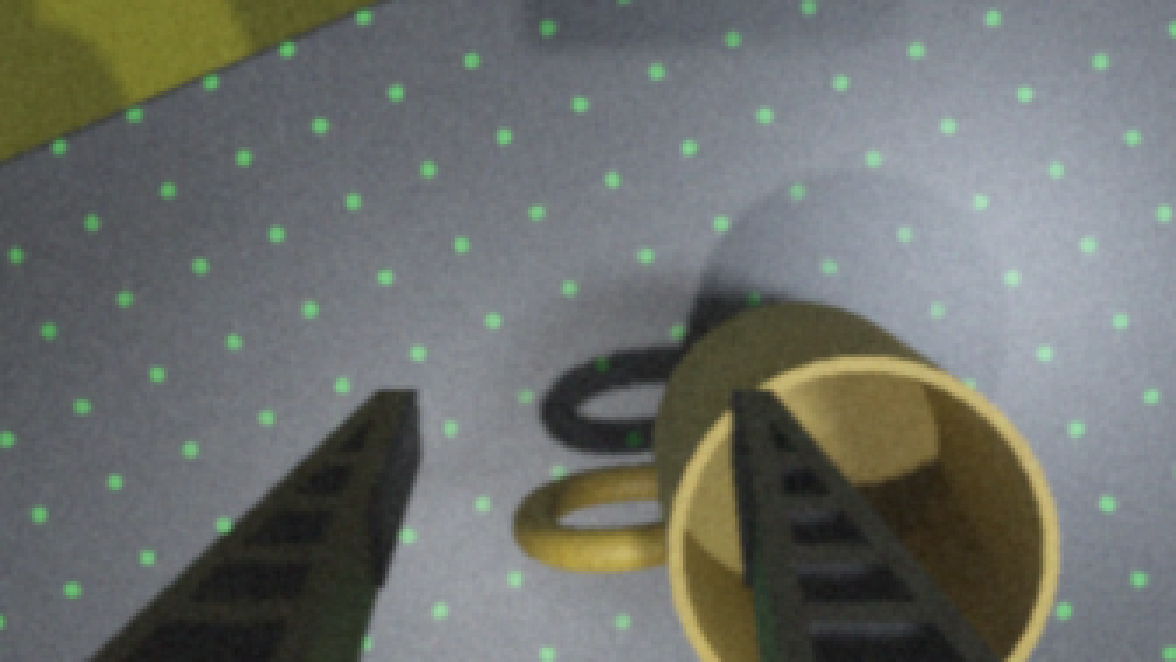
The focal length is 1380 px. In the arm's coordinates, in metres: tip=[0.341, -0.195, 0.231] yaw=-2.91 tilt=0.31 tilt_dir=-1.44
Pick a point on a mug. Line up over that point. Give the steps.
Mug: at (876, 436)
Going straight down, the gripper lands at: (590, 273)
Error right in the image: about 0.082 m
Error up in the image: about -0.046 m
Image right, in the arm's axes = (cos(yaw), sin(yaw)) = (cos(-2.91), sin(-2.91)) = (-0.973, -0.230)
Image up, in the arm's axes = (-sin(yaw), cos(yaw)) = (0.230, -0.973)
Move = error right * image right + error up * image up = 0.082 * (-0.973, -0.230) + (-0.046) * (0.230, -0.973) = (-0.090, 0.026) m
Target = tip + move = (0.341, -0.195) + (-0.090, 0.026) = (0.251, -0.169) m
Length of the move = sqrt((-0.090)^2 + 0.026^2) = 0.094 m
Lined up before the move (within 0.02 m)? 0.094 >= 0.02, so no
